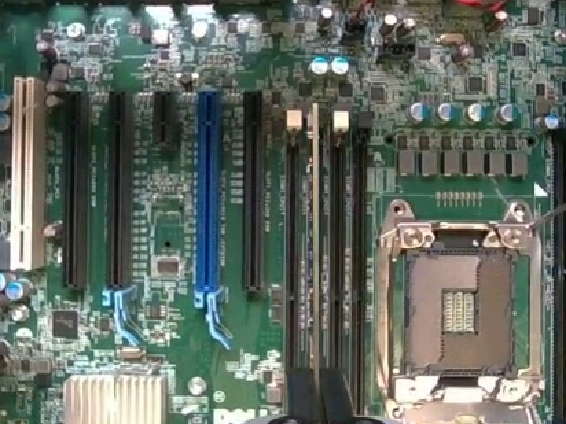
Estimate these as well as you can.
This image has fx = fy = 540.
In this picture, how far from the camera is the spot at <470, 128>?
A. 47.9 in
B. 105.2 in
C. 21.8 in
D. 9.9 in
D. 9.9 in
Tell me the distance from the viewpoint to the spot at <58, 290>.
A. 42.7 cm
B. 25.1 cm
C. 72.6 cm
B. 25.1 cm
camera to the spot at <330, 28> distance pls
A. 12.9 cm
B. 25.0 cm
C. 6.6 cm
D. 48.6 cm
B. 25.0 cm
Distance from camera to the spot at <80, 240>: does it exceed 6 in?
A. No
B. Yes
B. Yes
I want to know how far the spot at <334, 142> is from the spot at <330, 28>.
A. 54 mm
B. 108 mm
A. 54 mm
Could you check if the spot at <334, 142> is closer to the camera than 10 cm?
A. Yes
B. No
B. No
